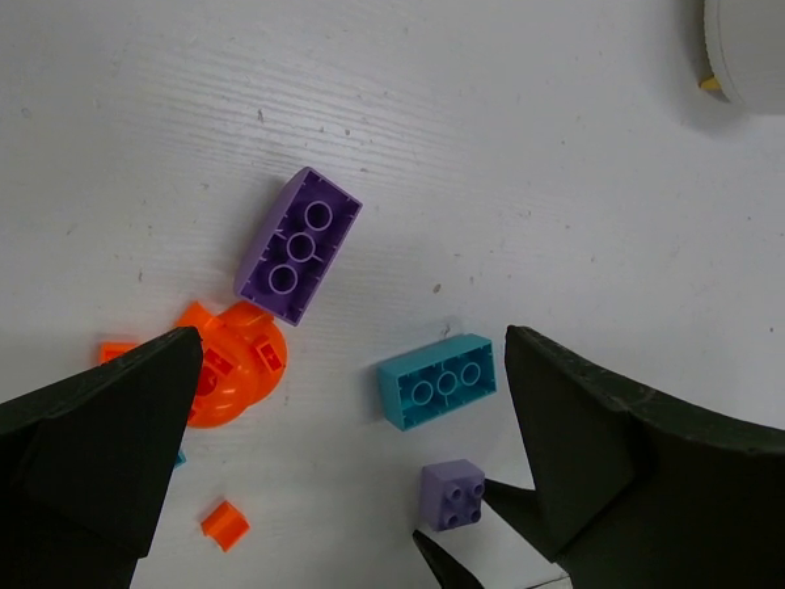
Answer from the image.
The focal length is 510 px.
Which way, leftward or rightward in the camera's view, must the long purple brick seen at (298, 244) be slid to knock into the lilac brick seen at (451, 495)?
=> rightward
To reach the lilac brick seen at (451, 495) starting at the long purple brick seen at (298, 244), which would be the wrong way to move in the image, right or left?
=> left
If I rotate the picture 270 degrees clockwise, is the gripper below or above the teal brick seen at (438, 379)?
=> below
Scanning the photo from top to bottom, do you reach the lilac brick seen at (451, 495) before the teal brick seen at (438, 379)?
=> no
